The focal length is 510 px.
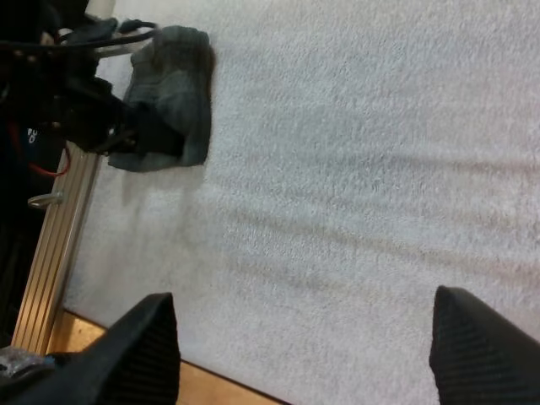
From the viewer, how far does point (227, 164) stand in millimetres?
506

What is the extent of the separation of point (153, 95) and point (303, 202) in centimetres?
25.9

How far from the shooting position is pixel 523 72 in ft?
1.12

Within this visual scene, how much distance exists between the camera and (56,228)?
694 millimetres

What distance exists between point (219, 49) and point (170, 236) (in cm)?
20.6

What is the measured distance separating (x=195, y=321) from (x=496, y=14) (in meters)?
0.36

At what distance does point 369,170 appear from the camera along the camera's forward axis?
1.299 feet

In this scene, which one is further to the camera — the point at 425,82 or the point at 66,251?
the point at 66,251

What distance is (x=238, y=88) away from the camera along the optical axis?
517 mm

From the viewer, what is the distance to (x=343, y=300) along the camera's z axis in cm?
38.7

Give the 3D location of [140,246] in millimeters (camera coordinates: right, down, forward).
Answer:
(-155, 42, 589)

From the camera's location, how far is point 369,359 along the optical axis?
1.191 feet

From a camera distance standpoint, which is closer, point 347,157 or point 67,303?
point 347,157

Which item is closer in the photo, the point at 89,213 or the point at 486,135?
the point at 486,135

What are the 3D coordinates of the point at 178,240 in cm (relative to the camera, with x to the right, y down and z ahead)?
(-10.3, 3.2, 54.1)

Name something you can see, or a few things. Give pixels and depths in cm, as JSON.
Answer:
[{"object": "folded towel", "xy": [181, 84], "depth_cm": 56.8}]

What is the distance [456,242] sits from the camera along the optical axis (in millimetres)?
341

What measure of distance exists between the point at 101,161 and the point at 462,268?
1.595 feet
